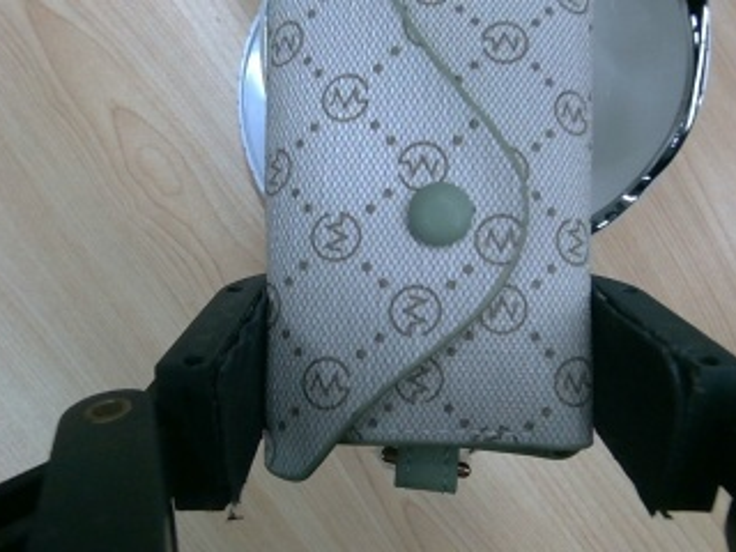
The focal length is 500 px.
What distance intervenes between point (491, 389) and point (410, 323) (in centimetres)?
1.7

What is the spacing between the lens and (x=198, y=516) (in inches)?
8.38

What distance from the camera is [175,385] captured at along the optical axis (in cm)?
6.6

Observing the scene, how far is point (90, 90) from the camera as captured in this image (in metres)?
0.21

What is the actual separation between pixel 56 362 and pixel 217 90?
133 mm

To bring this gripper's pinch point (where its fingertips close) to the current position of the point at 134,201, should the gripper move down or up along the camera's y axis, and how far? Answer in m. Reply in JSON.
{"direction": "up", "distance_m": 0.040}

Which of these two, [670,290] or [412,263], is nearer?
[412,263]

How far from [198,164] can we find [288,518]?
160mm

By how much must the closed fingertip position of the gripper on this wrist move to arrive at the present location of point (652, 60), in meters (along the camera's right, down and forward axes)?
(0.074, -0.074, 0.037)

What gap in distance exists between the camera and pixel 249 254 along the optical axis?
220 millimetres

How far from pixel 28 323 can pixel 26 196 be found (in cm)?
5.2

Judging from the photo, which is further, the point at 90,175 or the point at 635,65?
the point at 90,175

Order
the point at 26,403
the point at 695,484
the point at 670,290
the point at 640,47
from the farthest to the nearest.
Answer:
the point at 670,290
the point at 26,403
the point at 640,47
the point at 695,484

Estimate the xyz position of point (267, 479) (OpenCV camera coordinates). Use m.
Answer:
(-0.043, 0.089, 0.218)

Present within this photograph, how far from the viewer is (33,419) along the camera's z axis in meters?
0.21

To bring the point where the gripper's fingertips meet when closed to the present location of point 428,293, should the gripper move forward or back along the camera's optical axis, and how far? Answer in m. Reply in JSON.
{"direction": "back", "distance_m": 0.035}

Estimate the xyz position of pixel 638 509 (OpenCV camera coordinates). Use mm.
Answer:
(134, 116, 241)

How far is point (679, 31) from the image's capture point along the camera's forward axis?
0.14 metres

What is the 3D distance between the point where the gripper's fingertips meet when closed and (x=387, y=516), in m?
0.15

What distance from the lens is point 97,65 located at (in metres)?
0.21

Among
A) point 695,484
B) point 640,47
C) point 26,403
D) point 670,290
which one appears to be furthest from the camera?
point 670,290

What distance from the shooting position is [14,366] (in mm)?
206

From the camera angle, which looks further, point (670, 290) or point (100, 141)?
point (670, 290)

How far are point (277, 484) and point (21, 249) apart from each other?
0.476ft

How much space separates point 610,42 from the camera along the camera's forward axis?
0.16m

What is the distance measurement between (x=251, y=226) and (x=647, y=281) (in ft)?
0.64

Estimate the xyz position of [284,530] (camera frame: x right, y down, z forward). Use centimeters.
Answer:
(-3.7, 11.1, 21.8)
